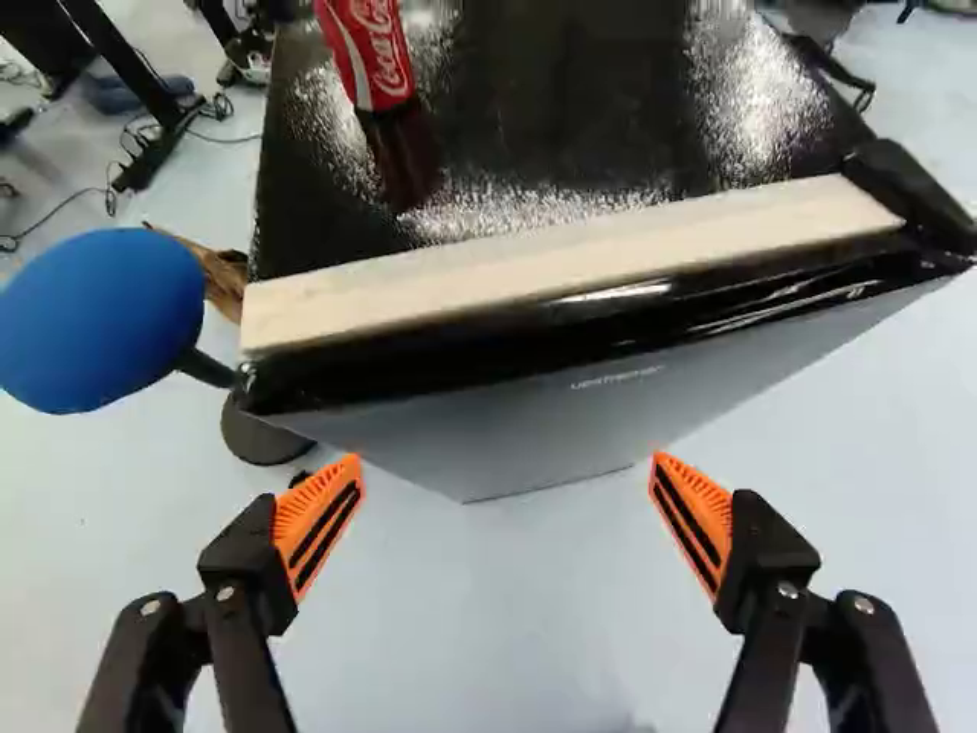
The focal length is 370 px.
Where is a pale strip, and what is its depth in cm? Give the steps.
Pixel: (432, 283)
Edge pixels: (242, 322), (870, 197)
Size in the image = sqrt((870 - 242)**2 + (322 - 197)**2) = 640 px
True size ~ 42.3 cm
Distance = focal length * true size / size in the image = 370 * 42.3 / 640 = 24.5 cm
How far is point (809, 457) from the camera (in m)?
0.944
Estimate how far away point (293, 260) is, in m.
0.248
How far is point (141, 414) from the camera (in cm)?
108.3
